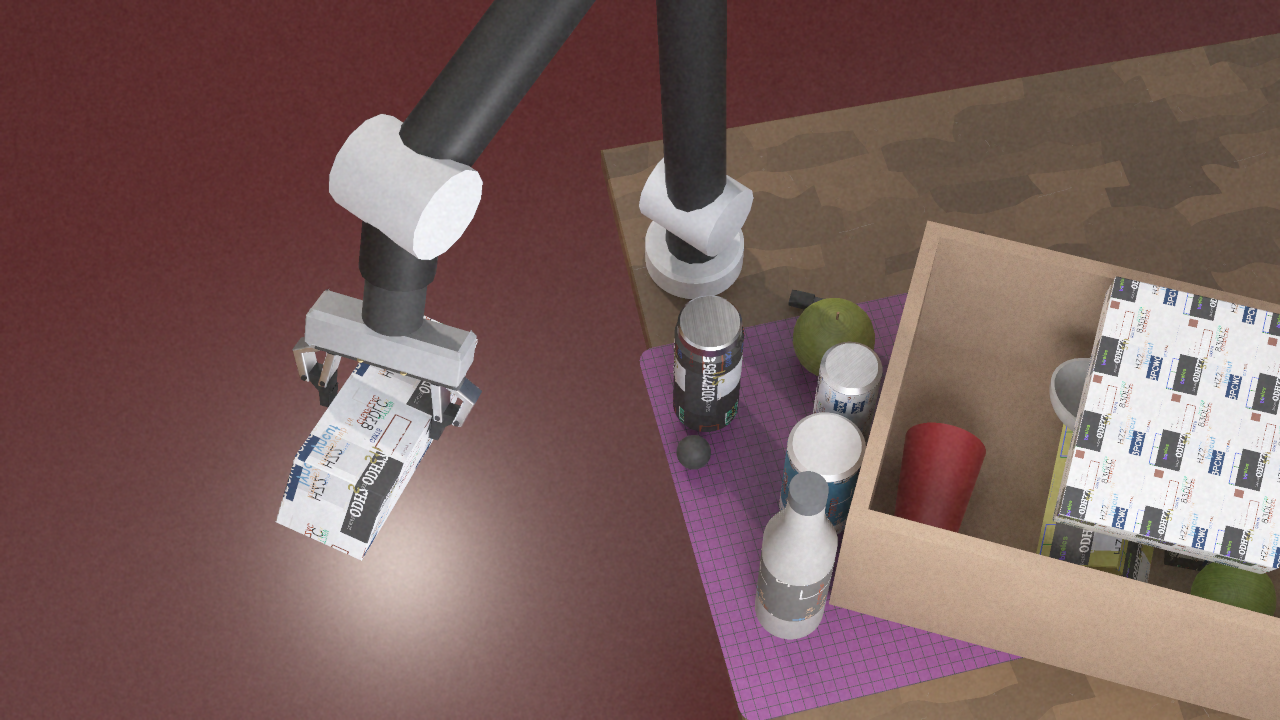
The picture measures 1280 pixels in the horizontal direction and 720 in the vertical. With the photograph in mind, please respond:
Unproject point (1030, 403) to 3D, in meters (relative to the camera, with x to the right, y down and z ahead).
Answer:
(0.361, 0.040, 1.689)

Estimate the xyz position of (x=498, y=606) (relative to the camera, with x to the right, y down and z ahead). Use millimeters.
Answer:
(-182, 316, 2345)

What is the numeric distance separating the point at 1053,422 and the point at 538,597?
0.88m

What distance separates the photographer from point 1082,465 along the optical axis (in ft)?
4.78

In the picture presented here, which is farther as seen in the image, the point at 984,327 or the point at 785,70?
the point at 785,70

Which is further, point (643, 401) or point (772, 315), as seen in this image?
point (643, 401)

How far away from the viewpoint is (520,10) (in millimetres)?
1237

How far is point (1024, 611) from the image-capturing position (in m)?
1.49

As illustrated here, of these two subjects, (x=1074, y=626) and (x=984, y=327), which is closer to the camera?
(x=1074, y=626)

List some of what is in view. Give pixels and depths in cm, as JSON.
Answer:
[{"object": "can", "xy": [827, 456], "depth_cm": 152.8}, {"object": "box", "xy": [359, 459], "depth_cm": 131.5}]

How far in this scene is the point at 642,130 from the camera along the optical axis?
8.962 feet

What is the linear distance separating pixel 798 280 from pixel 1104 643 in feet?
1.53

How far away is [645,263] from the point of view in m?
1.77

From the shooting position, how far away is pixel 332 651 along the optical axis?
231.5 cm

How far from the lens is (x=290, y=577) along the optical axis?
93.20 inches

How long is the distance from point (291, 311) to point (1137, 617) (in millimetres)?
1462

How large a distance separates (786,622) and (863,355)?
0.24 metres

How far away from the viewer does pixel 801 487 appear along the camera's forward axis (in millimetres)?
1392
